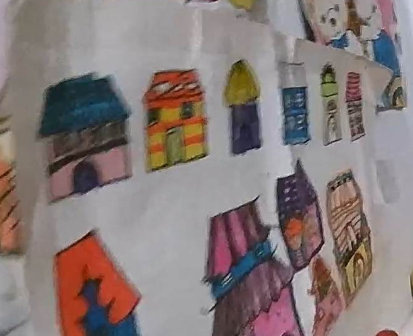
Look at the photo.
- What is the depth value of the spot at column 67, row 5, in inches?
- Somewhere near 7.5 in.
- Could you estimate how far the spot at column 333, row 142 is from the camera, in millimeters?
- I'd estimate 371 mm.
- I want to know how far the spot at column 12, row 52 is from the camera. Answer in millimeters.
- I'd estimate 171 mm.
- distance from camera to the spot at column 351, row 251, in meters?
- It's 0.368 m away.
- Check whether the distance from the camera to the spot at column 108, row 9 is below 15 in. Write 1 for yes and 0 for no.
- 1
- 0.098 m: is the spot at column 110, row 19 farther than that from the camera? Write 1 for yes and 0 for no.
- 1
